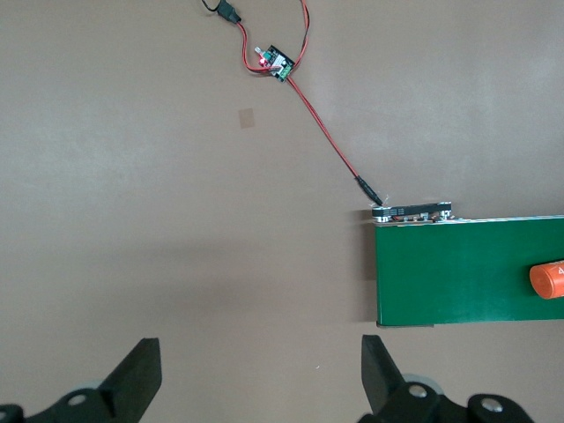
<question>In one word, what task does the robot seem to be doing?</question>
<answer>Picking</answer>
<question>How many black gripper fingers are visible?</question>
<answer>Two</answer>
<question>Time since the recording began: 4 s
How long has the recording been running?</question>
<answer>4 s</answer>
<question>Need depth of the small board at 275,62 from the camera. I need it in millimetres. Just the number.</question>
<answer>530</answer>
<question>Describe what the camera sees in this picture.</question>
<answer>A plain greyish-beige surface is seen from above, with two black gripper fingers at the bottom edge. On the right is a green belt-like panel with an orange cylindrical object near the picture's edge. Red and black wires run from the top, past a small circuit board, down to the green device.</answer>
